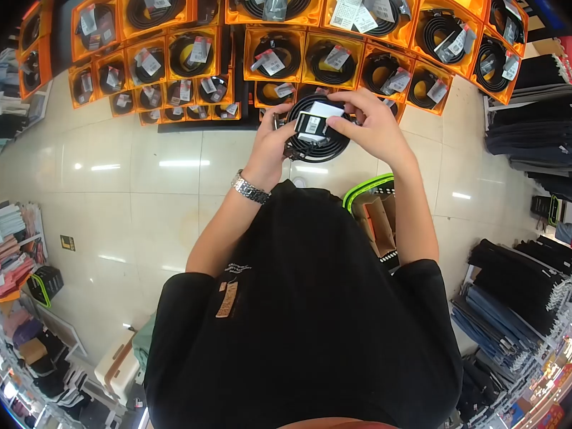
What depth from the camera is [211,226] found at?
34.6 centimetres

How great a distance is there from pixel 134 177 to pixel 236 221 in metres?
1.488

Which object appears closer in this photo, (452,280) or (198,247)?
(198,247)

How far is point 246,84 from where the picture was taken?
948 millimetres

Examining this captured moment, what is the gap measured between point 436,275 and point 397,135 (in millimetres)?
242

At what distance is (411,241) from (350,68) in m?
0.467

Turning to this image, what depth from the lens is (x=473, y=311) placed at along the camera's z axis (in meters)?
1.384

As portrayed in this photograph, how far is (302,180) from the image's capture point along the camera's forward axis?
4.776 ft

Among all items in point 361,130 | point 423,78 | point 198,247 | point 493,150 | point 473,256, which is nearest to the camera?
point 361,130

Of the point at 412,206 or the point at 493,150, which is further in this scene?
the point at 493,150

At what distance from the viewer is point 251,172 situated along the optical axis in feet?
1.033

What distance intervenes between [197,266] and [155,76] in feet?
1.838

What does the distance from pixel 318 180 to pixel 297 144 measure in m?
1.189

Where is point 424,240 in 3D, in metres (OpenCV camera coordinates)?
(0.233, 0.042, 0.318)

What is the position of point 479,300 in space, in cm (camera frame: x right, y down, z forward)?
(184.3, 79.5, 136.6)

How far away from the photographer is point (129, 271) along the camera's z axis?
1.525 meters

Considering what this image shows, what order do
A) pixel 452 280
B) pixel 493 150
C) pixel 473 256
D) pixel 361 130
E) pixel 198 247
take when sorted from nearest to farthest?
pixel 361 130 → pixel 198 247 → pixel 493 150 → pixel 473 256 → pixel 452 280

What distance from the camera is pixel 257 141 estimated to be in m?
0.323

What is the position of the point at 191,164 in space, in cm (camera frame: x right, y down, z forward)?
(-63.0, -33.7, 135.2)

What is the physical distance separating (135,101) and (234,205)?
0.842 metres

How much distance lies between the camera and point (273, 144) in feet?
1.003

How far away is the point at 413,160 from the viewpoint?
271mm

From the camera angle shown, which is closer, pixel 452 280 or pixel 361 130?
pixel 361 130
